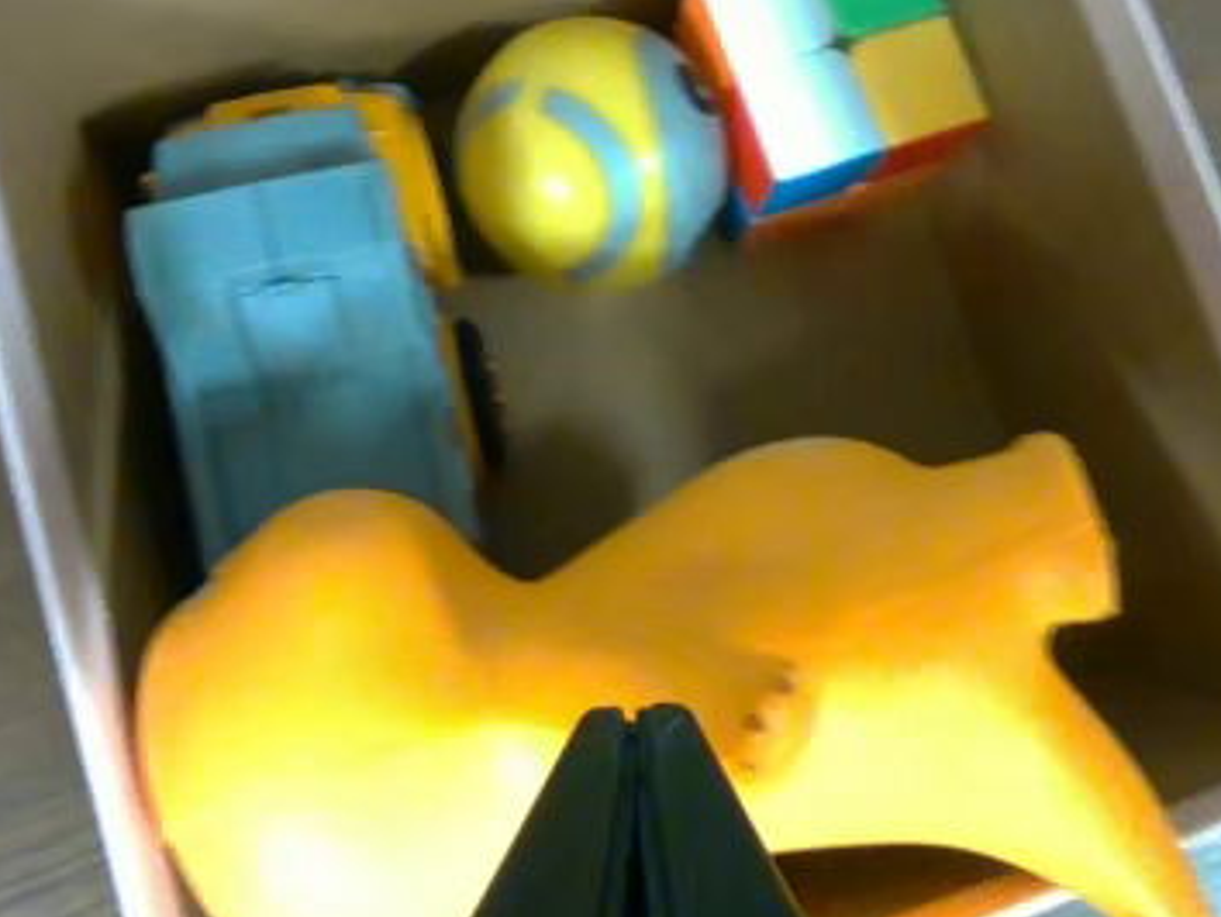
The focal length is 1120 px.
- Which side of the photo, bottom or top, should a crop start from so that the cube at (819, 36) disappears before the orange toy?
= top
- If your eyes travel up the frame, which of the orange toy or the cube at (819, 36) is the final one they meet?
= the cube
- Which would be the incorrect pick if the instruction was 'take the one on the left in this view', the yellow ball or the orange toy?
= the orange toy
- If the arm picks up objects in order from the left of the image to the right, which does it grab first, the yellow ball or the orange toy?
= the yellow ball
